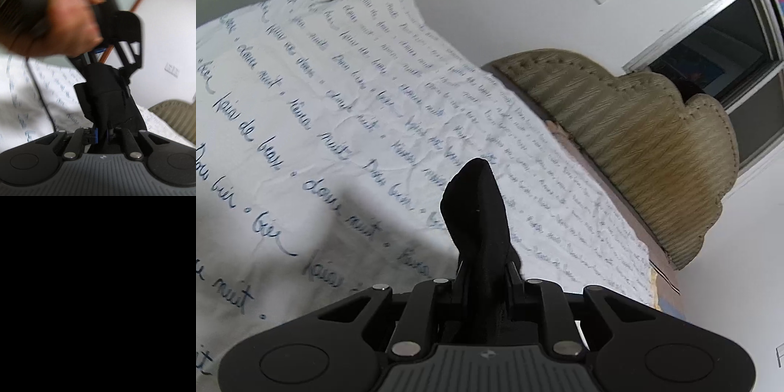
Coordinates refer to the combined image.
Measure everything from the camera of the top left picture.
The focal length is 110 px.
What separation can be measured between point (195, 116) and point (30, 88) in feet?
4.317

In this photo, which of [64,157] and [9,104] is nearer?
[64,157]

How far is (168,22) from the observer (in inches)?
38.61

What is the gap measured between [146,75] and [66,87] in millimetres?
1049

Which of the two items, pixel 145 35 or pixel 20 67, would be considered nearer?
pixel 20 67

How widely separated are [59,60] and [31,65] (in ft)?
2.075

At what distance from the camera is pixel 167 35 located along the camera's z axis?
3.334 feet

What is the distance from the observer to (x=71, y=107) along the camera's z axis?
0.989 feet

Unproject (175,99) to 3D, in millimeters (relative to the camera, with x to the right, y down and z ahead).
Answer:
(842, 21, 1018)

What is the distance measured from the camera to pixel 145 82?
3.890 feet

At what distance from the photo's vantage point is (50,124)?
20.2cm

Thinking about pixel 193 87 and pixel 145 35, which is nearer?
pixel 193 87

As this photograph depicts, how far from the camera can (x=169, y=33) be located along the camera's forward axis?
3.269ft

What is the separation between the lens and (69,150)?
0.202ft

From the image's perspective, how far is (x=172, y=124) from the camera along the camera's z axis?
0.932 m

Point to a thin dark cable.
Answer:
[36,84]

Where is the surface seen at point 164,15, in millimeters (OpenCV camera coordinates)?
(853, -1099, 993)

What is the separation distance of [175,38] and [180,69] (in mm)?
409
